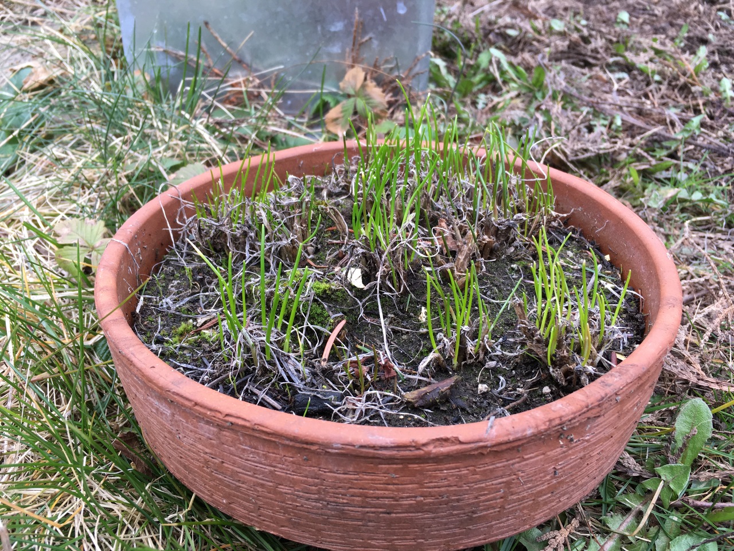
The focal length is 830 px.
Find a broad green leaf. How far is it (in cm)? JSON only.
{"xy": [692, 427], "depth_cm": 47.6}
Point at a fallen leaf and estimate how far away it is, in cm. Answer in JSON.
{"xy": [431, 393], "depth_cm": 39.8}
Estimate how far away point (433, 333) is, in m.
0.436
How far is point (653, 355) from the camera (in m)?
0.391
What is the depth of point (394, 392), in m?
0.403
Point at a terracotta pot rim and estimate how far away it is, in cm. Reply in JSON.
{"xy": [390, 433], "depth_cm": 35.3}
